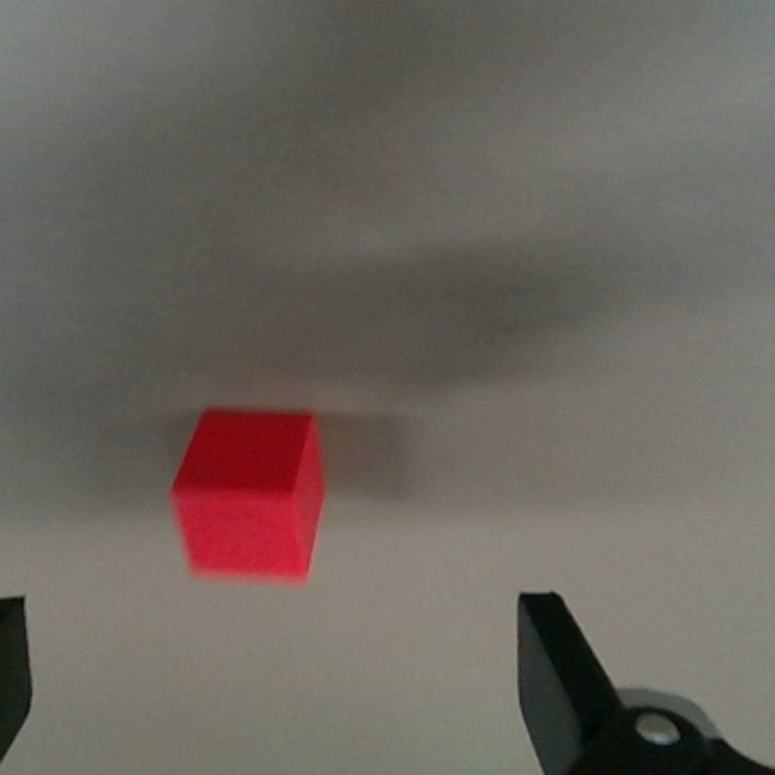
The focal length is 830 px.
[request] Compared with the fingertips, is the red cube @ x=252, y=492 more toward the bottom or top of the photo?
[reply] Top.
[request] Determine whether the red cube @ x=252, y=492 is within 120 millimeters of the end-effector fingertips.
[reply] Yes.
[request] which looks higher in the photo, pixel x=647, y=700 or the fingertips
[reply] The fingertips.
